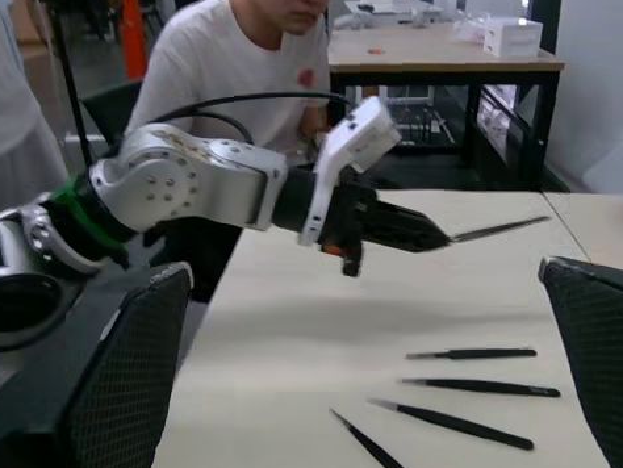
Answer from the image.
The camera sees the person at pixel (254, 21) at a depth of 91.9 cm.
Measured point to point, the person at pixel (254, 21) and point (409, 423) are 77.6 cm apart.
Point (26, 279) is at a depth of 33.8 cm.
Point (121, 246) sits 37.7 cm from the camera.
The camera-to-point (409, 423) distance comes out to 36.4 cm.
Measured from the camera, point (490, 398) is 38.3 cm away.
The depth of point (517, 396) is 38.4 cm.
